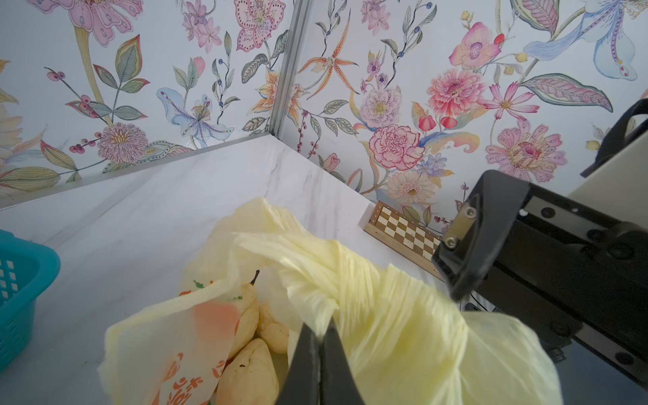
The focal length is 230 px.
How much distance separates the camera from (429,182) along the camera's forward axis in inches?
26.72

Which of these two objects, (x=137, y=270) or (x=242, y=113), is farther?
(x=242, y=113)

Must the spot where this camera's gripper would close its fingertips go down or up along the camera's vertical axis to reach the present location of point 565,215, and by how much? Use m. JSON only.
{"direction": "up", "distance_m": 0.042}

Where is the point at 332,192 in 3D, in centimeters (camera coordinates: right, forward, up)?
(3.5, 66.8, 1.3)

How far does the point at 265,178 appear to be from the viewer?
0.606m

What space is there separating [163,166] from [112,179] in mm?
92

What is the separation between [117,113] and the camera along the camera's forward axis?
0.446m

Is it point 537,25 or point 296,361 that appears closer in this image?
point 296,361

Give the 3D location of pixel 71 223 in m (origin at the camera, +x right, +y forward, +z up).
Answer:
(-0.385, 0.350, -0.038)

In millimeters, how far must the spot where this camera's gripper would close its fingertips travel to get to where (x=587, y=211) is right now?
147

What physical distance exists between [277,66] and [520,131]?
2.269 ft

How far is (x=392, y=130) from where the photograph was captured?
0.678 metres

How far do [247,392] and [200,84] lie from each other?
0.604 m

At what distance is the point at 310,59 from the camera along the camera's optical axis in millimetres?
722

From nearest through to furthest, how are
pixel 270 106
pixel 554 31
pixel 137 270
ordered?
pixel 137 270, pixel 554 31, pixel 270 106

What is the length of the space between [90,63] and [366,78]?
60.3 cm

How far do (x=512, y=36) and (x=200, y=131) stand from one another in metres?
0.778

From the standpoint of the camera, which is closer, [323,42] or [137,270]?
[137,270]

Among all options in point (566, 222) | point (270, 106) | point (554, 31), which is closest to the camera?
point (566, 222)

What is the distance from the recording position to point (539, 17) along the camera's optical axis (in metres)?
0.464

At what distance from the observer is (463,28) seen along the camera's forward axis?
20.66 inches

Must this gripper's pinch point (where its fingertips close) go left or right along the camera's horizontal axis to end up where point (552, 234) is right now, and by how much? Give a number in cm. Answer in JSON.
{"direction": "right", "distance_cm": 12.9}

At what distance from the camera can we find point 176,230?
40.4 centimetres

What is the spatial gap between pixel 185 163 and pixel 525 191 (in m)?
0.608

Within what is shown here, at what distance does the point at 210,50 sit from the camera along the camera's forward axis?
1.759 feet

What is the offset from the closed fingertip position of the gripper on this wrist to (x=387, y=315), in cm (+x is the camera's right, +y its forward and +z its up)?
(2.9, 0.4, 0.2)

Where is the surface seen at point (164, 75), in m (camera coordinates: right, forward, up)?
(-0.334, 0.484, 0.245)
